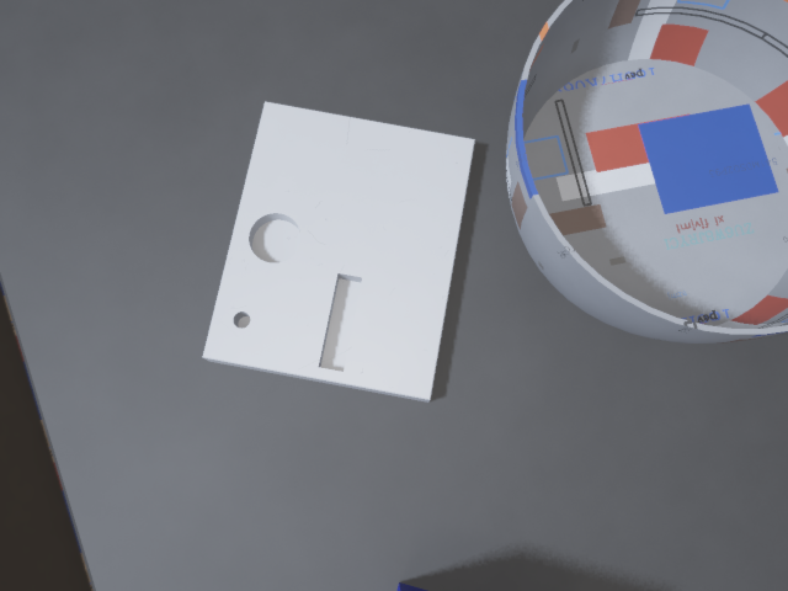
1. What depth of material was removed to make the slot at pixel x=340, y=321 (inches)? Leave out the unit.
0.4
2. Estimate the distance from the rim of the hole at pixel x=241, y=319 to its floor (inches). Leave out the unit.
0.5
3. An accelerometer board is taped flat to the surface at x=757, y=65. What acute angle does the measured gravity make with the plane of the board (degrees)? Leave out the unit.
14
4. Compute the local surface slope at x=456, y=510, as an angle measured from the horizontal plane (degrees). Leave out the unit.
0
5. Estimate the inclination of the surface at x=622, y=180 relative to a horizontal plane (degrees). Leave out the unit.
0
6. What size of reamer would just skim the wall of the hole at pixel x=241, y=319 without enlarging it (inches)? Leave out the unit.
0.3
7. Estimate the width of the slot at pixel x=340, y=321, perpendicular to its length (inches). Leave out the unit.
0.5
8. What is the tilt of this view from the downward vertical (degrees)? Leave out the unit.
13
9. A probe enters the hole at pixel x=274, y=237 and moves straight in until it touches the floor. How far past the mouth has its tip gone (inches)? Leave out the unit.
0.4
